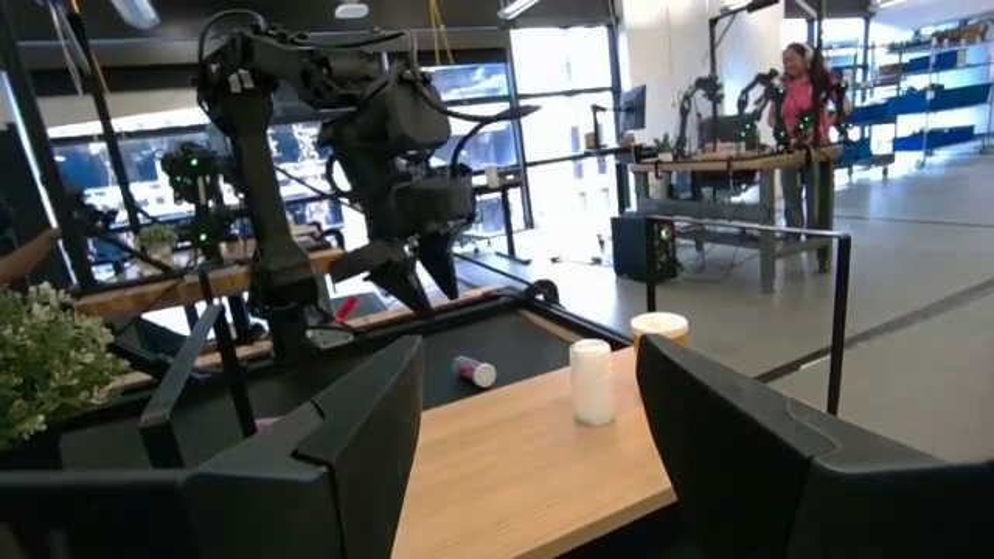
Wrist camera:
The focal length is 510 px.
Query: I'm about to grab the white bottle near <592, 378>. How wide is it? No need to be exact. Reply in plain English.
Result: 3 cm or so.
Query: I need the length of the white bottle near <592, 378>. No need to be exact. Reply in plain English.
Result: 7 cm end to end.
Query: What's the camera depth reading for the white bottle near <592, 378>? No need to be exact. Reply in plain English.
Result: Approximately 43 cm.
